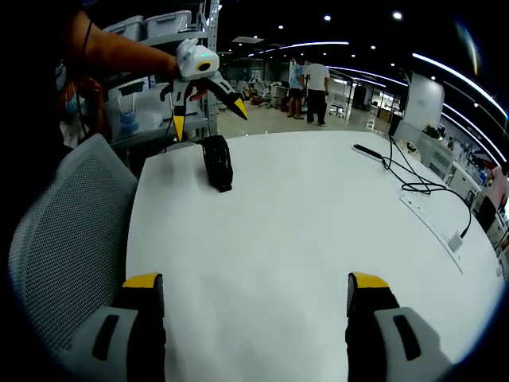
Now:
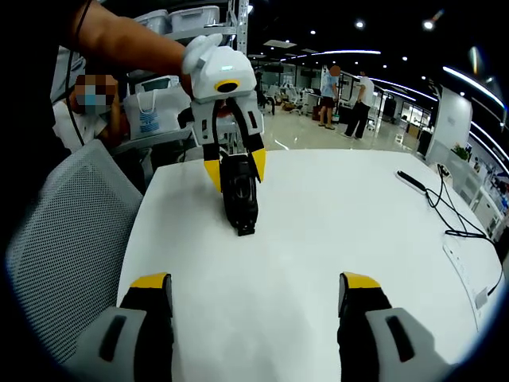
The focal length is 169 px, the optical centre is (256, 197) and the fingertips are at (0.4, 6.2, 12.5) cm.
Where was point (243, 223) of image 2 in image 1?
[222, 183]
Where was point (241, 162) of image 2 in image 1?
[217, 141]
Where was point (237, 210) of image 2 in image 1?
[217, 171]
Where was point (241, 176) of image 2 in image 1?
[219, 147]
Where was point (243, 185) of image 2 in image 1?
[221, 154]
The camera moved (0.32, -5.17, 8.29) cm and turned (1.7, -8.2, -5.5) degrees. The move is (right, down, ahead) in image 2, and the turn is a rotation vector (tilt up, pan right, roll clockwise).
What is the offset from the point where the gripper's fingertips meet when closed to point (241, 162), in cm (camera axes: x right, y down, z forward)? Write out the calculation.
Match in image 1: (217, 141)
Lens distortion: too large to triangulate
Depth ≈ 22.2 cm
Right of the camera = (x - centre x) * depth / focal length = (241 - 256) * 22.2 / 169 = -2.0 cm
Down from the camera = (y - centre y) * depth / focal length = (162 - 197) * 22.2 / 169 = -4.6 cm
From the fingertips = (right, down, depth) - fingertips = (-2.0, -4.6, 22.2) - (0.4, 6.2, 12.5) = (-2.4, -10.8, 9.7) cm
Between the fingers? no
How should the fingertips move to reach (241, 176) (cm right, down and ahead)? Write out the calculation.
Match in image 1: (219, 147)
Lens distortion: too large to triangulate
Depth ≈ 21.5 cm
Right of the camera = (x - centre x) * depth / focal length = (241 - 256) * 21.5 / 169 = -1.9 cm
Down from the camera = (y - centre y) * depth / focal length = (176 - 197) * 21.5 / 169 = -2.7 cm
From the fingertips = (right, down, depth) - fingertips = (-1.9, -2.7, 21.5) - (0.4, 6.2, 12.5) = (-2.3, -8.9, 9.0) cm
Between the fingers? no
